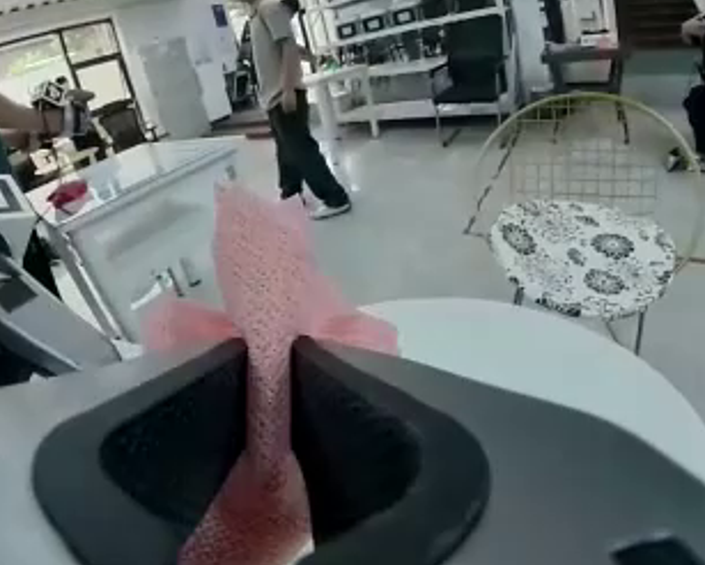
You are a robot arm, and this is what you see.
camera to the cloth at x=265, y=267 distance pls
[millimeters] The camera is 113 mm from the cloth at x=265, y=267.
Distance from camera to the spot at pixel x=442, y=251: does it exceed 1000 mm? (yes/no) yes
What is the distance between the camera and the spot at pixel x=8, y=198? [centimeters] 16.1 cm from the camera.
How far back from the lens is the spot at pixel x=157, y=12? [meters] Roughly 3.722 m from the viewpoint.
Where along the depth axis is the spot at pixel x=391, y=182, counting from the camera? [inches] Somewhere near 99.8 in.
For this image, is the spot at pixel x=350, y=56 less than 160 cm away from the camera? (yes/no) no
